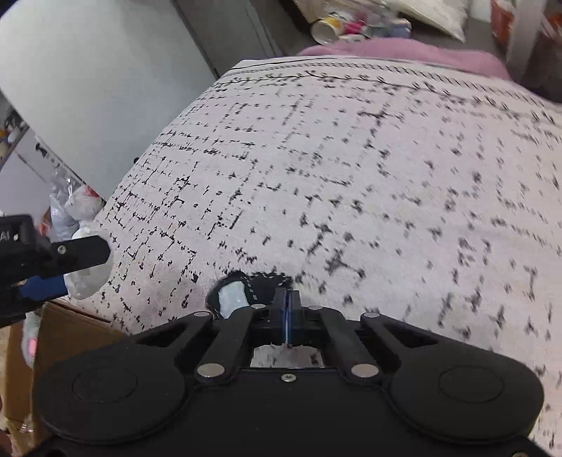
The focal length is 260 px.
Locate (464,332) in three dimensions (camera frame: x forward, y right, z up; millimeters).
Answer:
(116, 99, -57)

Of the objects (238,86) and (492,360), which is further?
(238,86)

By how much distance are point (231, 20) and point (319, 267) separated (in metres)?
1.205

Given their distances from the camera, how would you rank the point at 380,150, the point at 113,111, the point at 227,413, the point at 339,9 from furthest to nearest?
the point at 113,111, the point at 339,9, the point at 380,150, the point at 227,413

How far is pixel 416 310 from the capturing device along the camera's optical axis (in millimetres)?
135

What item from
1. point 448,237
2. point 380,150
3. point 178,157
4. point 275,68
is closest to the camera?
point 448,237

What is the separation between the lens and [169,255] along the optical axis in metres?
0.233

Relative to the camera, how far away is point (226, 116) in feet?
1.027

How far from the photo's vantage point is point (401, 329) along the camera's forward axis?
7.6cm

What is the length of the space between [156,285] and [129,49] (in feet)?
4.168

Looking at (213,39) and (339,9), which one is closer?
(339,9)

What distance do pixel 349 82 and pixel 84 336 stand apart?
36.7 centimetres

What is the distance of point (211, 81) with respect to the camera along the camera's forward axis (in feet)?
4.193

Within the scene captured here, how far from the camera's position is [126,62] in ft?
2.839

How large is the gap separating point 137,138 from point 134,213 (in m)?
1.078

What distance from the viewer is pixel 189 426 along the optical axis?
0.037 m

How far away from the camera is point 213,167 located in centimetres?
26.9

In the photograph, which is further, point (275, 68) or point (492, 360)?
point (275, 68)

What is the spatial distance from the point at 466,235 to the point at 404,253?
0.046 meters

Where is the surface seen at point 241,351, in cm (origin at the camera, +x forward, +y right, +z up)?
(6.7, -1.3, -3.3)

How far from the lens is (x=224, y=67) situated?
3.854ft

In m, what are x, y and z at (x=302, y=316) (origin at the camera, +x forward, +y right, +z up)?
(0.099, 0.005, -0.033)

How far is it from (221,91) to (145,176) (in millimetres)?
180
